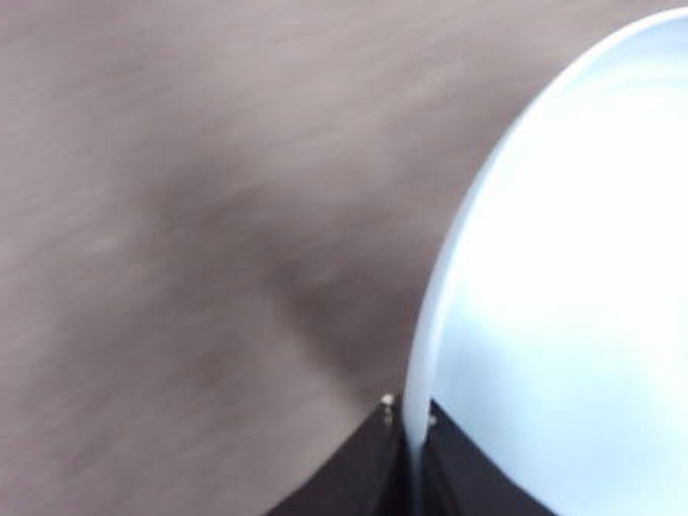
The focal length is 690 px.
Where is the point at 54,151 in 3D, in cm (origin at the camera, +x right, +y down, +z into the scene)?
(-13.7, -5.0, 34.7)

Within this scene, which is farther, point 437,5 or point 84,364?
point 437,5

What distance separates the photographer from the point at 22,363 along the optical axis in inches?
12.28

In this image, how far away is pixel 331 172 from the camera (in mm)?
338

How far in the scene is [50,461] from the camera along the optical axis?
297 mm

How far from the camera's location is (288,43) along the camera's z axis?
1.198ft

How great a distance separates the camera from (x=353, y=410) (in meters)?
0.295

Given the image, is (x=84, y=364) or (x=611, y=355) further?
(x=84, y=364)

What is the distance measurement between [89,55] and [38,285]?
121mm

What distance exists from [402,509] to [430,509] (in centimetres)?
2.1

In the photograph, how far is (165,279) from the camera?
0.323 meters

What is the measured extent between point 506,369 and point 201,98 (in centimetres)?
25.3

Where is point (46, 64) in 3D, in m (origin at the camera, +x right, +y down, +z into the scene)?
(-0.147, -0.096, 0.364)

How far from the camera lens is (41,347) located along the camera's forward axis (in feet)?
1.030

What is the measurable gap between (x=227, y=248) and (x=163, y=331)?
46 mm

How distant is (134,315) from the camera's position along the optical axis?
317 millimetres

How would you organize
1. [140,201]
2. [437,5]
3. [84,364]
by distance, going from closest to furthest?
1. [84,364]
2. [140,201]
3. [437,5]

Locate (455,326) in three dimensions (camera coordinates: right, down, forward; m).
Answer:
(0.024, 0.015, 0.145)

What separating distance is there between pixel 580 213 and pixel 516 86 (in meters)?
0.208

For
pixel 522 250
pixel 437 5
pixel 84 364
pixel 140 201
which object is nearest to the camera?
pixel 522 250

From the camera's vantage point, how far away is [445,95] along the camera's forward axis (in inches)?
13.87

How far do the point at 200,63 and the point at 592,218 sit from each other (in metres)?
0.254
